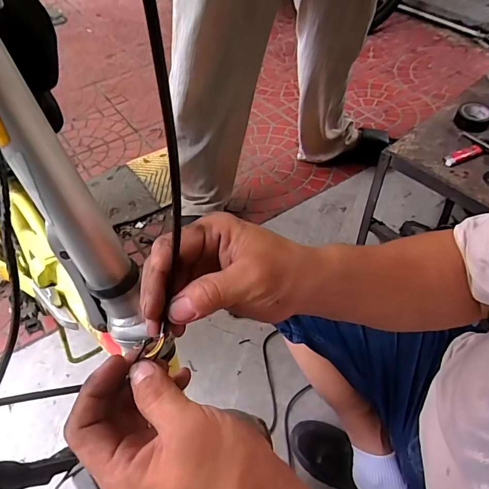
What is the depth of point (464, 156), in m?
0.73
